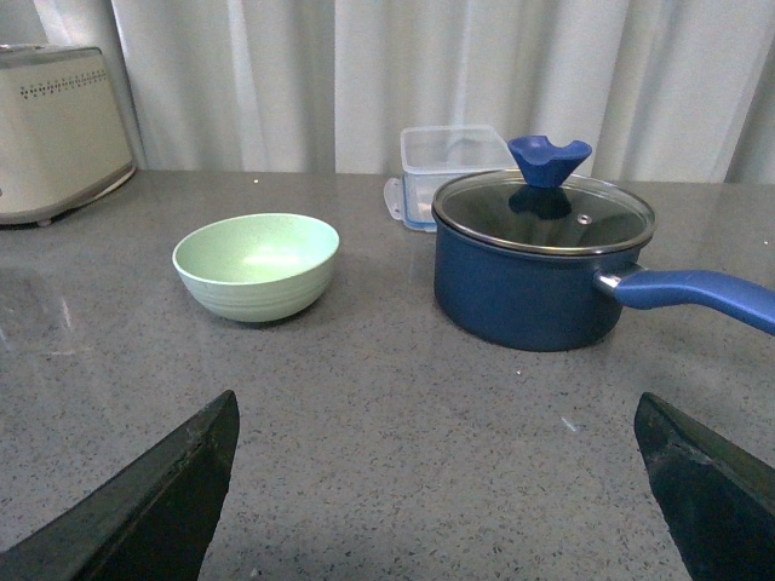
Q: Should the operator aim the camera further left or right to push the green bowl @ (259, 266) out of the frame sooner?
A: right
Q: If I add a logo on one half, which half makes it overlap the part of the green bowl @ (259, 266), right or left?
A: left
